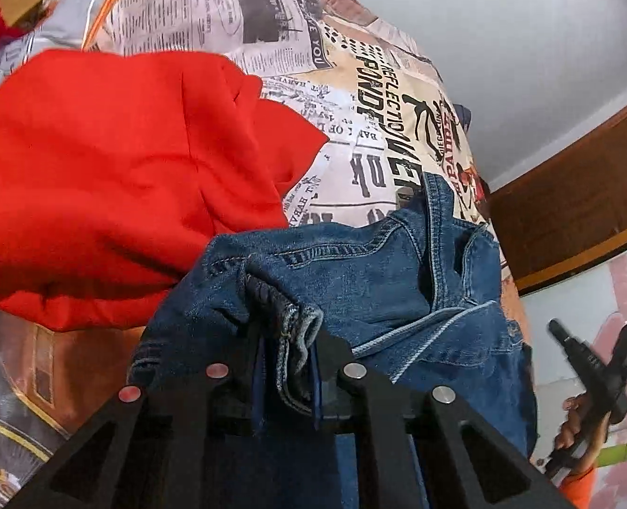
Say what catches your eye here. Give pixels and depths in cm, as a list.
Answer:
- plain red garment [100, 185]: 10.3 cm
- newspaper-print bedspread [204, 1]: 22.0 cm
- jeans [359, 279]: 17.0 cm

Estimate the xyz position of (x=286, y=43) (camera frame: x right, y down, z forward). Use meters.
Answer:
(-0.030, -0.282, 0.312)

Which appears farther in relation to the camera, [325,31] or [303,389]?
[325,31]

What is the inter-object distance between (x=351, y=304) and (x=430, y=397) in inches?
3.77

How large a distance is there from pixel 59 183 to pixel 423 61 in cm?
62.3

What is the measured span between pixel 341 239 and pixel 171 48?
284 millimetres

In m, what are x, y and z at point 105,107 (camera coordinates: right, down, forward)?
(-0.123, -0.088, 0.123)

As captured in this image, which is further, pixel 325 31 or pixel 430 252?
pixel 325 31

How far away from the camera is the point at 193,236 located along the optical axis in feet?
0.409

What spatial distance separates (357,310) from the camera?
16.3 cm

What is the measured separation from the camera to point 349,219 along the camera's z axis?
22.3 centimetres

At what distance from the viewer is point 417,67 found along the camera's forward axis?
429mm

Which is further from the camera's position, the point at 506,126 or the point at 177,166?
the point at 506,126

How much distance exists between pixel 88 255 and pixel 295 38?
14.96 inches

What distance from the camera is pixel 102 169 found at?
111mm

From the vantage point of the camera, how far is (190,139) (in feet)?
0.499

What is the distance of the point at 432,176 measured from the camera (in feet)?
0.676

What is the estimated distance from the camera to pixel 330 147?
0.848ft
